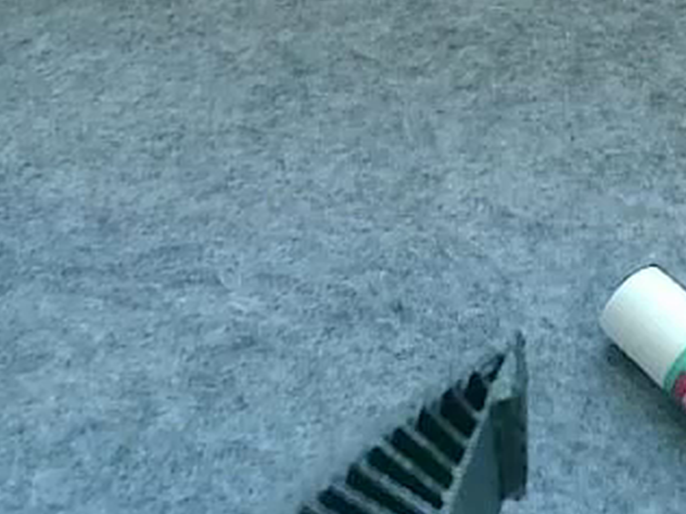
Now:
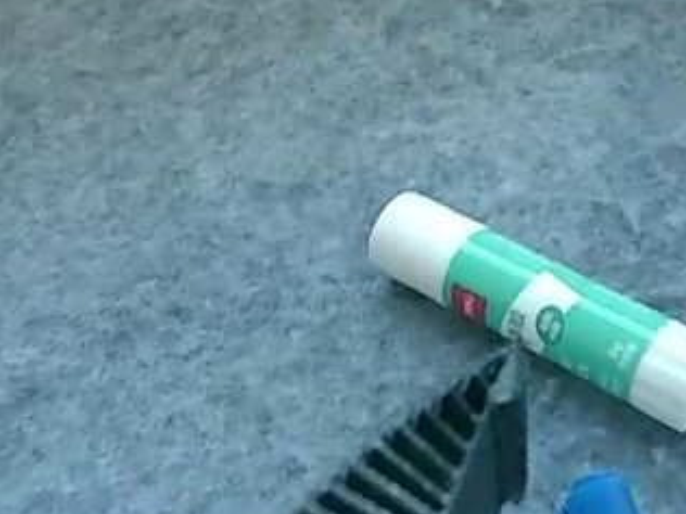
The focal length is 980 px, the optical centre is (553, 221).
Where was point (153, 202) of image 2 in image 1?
[398, 198]
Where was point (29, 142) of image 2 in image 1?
[297, 105]
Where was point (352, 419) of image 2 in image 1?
[545, 467]
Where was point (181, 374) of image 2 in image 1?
[390, 370]
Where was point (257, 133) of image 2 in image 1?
[509, 162]
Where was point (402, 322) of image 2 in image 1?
[611, 388]
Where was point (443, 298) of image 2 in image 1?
[665, 380]
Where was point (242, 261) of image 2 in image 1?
[470, 280]
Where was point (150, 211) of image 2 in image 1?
[394, 205]
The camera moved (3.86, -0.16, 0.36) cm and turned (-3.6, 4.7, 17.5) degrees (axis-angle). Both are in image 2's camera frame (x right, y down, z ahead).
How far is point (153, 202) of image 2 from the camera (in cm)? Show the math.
In image 1: (398, 198)
Lens distortion: small
Corrected for the turn = (398, 198) rotated by (3.6, -4.7, -17.5) degrees = (306, 197)
Shift in x = 306 - 153 = 153 px
Pixels from centre = 306 - 553 = -247 px
Depth = (focal length * move right - pixels from centre * move ahead) / shift = (980 * 3.86 - (-247) * 0.36) / 153 = (3782.8 - (-88.92)) / 153 = 3871.72 / 153 = 25.3 cm
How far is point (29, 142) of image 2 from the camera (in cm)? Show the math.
In image 1: (297, 105)
Lens distortion: small
Corrected for the turn = (297, 105) rotated by (3.6, -4.7, -17.5) degrees = (174, 137)
Shift in x = 174 - 29 = 145 px
Pixels from centre = 174 - 553 = -379 px
Depth = (focal length * move right - pixels from centre * move ahead) / shift = (980 * 3.86 - (-379) * 0.36) / 145 = (3782.8 - (-136.44)) / 145 = 3919.24 / 145 = 27.0 cm
